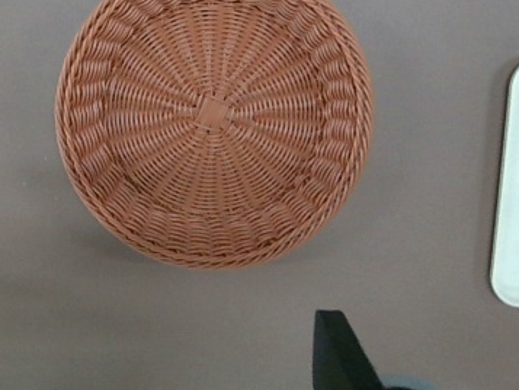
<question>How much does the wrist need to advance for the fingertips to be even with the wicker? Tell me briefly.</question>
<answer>About 0.404 m.</answer>
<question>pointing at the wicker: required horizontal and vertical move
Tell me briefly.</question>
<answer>Move 0.034 m right and 0.021 m up.</answer>
